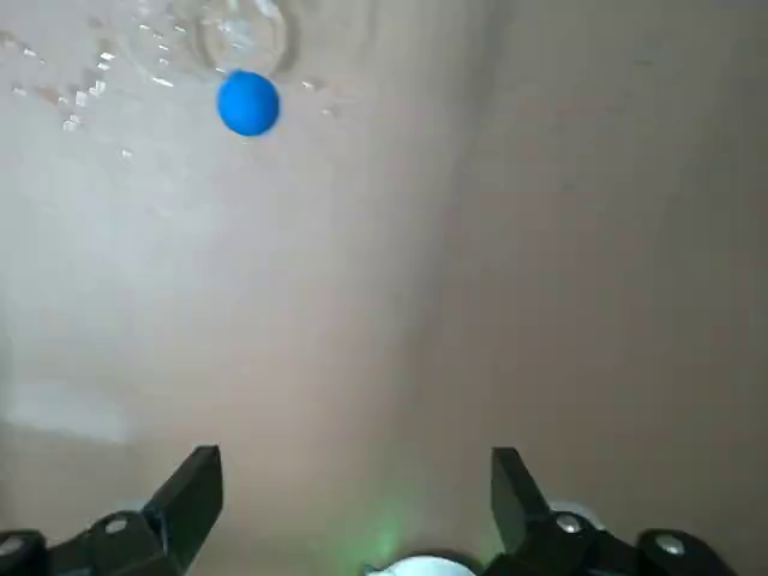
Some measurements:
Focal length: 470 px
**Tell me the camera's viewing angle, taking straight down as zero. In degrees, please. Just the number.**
21

